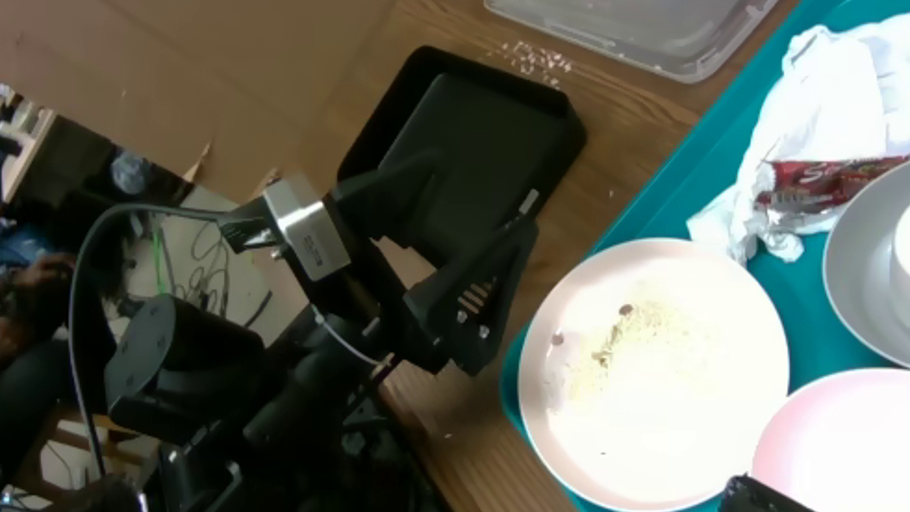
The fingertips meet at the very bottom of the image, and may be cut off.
In the gripper's forward direction, the gap from the tips to the pink plate located at (890,448) measures 17.9 centimeters.
Compared with the fingertips, the pink plate located at (890,448) sits off to the side by 24.2 centimeters to the right.
